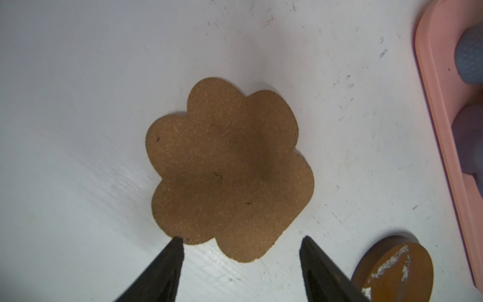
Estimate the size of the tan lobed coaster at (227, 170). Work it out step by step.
Physical span ≈ 12.9 cm
Edge pixels: (145, 139), (312, 196)
Apparent span = √((312 - 145)² + (196 - 139)²) = 176 px
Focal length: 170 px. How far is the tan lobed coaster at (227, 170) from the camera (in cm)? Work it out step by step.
Depth = focal length · physical span / apparent span = 170 · 12.9 / 176 = 12.5 cm
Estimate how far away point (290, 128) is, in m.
0.128
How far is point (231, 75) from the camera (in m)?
0.120
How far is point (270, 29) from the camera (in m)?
0.124
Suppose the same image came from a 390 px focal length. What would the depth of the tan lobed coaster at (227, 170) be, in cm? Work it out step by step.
Depth = focal length · physical span / apparent span = 390 · 12.9 / 176 = 28.6 cm
